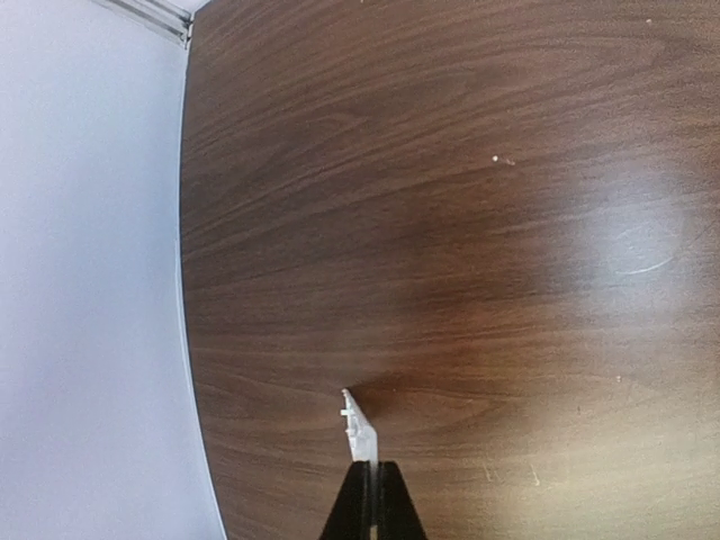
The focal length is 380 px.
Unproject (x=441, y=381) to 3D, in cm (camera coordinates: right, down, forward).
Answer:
(4.1, 5.8, 21.2)

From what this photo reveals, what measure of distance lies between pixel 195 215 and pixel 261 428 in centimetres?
19.0

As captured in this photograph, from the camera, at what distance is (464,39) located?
206 mm

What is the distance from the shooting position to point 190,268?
1.017 ft

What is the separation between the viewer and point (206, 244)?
301 mm

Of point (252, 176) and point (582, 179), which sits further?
point (252, 176)

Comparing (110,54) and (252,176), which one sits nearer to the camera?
(252,176)

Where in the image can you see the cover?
(362, 428)

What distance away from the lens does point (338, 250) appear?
0.243 meters

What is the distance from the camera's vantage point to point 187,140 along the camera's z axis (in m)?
0.322

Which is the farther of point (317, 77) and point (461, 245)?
point (317, 77)

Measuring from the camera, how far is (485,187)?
0.202 m

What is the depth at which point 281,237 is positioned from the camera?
26.4cm

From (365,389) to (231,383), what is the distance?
0.122 m

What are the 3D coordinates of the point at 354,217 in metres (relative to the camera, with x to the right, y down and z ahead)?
(-0.010, -0.040, 0.238)

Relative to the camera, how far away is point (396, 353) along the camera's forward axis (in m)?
0.224

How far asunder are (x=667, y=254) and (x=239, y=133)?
1.040 feet

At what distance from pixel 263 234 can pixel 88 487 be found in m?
0.270
